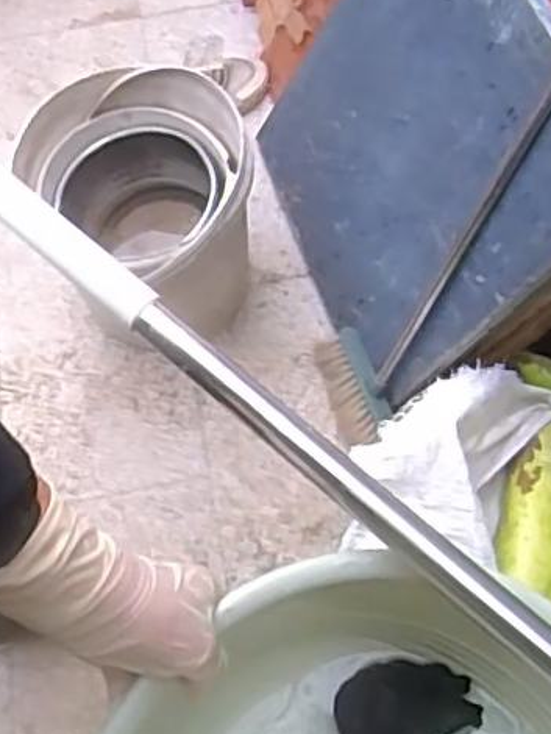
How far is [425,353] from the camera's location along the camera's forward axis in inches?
45.02

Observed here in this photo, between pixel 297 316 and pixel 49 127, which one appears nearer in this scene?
pixel 49 127

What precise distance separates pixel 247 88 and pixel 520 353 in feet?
2.118

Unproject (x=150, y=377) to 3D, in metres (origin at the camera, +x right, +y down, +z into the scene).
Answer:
(-0.183, 0.013, 1.302)

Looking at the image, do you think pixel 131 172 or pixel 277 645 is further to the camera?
pixel 131 172

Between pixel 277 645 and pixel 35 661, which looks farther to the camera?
pixel 35 661

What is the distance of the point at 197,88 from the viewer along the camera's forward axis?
3.708 ft

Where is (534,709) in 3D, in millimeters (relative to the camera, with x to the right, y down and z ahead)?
(168, 221, 593)

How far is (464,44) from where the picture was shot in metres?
1.014

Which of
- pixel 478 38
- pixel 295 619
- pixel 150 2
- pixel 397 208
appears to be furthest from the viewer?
pixel 150 2

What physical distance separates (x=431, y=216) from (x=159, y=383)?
468 millimetres

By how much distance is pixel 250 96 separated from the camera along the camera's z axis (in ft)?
4.728

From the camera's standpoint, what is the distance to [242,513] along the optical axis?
4.090ft

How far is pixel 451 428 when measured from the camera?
1.023 meters

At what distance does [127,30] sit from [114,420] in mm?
703

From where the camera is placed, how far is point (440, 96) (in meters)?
1.055

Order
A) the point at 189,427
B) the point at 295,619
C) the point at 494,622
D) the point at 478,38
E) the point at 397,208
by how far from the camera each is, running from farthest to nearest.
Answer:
the point at 189,427
the point at 397,208
the point at 478,38
the point at 295,619
the point at 494,622

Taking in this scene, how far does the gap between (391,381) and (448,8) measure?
47.4 cm

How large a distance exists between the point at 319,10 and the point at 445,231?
488 mm

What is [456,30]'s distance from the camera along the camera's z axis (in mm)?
1022

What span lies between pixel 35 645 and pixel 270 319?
551 mm

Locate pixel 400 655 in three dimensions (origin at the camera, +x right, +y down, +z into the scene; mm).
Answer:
(85, 195, 620)

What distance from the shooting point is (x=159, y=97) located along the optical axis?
1.156 m
